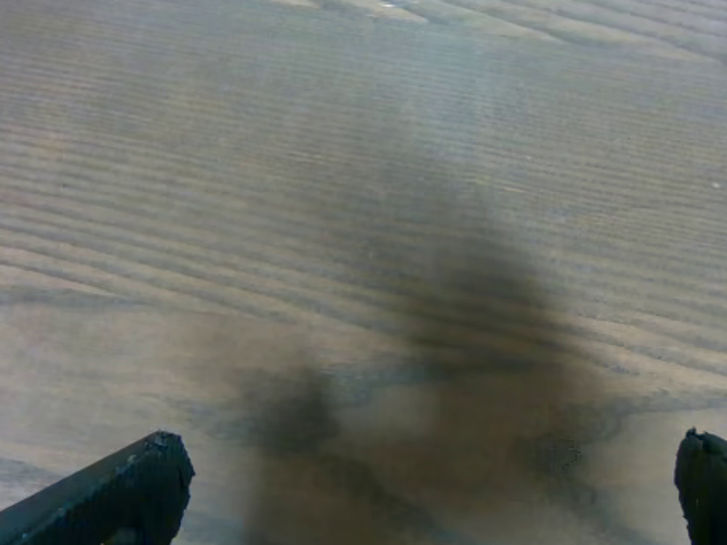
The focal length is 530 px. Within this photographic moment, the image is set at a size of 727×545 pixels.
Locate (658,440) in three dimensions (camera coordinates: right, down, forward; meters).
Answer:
(0.107, 0.061, 0.177)

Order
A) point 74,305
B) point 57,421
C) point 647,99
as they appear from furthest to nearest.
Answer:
1. point 647,99
2. point 74,305
3. point 57,421

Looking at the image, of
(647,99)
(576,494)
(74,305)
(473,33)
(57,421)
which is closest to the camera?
(576,494)

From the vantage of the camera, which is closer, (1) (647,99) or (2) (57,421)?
(2) (57,421)

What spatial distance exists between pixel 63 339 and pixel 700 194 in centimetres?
27.3

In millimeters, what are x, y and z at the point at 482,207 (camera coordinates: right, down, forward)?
(53, -29, 226)

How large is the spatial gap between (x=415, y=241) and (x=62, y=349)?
139mm

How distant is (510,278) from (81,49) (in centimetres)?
24.0

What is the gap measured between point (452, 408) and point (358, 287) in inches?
2.36

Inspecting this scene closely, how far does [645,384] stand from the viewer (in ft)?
0.612

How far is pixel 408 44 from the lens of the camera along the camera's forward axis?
27.3 cm

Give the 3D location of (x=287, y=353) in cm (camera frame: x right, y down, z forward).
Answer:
(-2.8, 3.0, 20.1)

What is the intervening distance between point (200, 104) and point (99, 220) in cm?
7.2

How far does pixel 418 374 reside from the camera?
19.4 centimetres

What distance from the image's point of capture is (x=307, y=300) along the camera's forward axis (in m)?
0.210

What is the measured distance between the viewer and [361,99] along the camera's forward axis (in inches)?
10.13

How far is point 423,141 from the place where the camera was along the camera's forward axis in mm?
244

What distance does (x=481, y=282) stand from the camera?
0.687 ft

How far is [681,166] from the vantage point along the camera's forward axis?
231 mm

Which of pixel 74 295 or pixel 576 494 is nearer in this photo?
pixel 576 494

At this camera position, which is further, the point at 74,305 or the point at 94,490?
the point at 74,305

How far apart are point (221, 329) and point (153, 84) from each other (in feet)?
0.445

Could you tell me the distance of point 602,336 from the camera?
19.6cm
